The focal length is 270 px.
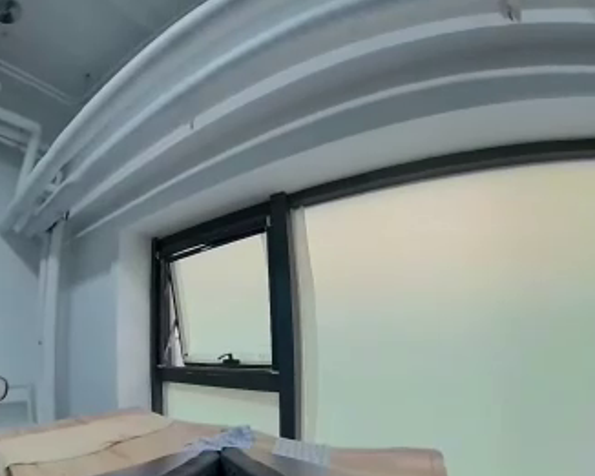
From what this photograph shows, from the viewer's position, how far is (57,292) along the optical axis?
1.494 meters

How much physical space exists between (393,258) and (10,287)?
101.81 inches

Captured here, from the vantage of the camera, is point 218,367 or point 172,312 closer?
point 218,367

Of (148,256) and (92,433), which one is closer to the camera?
(92,433)

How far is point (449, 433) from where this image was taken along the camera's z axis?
91.5cm

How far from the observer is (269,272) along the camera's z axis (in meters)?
1.310

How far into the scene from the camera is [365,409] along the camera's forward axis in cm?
105.6

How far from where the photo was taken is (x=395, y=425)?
99.3 centimetres

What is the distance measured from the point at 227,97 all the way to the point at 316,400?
53.21 inches

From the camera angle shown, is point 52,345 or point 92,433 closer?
point 92,433

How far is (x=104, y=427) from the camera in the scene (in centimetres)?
70.5

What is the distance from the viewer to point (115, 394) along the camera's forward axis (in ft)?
3.760

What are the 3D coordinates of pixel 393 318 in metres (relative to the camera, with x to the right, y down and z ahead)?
(0.415, 0.321, 1.153)

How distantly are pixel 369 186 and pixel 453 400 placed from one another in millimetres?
968

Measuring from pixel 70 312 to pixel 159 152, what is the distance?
1416mm

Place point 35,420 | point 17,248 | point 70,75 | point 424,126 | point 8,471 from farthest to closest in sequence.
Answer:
point 70,75
point 17,248
point 35,420
point 424,126
point 8,471

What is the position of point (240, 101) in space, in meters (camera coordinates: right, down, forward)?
(-0.209, -0.567, 1.117)

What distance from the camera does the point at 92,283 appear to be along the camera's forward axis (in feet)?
4.949

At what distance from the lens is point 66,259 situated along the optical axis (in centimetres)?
168.2

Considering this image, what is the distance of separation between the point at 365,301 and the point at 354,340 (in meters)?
0.174

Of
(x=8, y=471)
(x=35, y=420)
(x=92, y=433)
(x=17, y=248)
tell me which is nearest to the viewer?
(x=8, y=471)

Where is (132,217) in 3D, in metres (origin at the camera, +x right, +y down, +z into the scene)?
(-0.966, -0.163, 1.486)

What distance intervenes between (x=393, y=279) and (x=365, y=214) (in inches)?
12.84
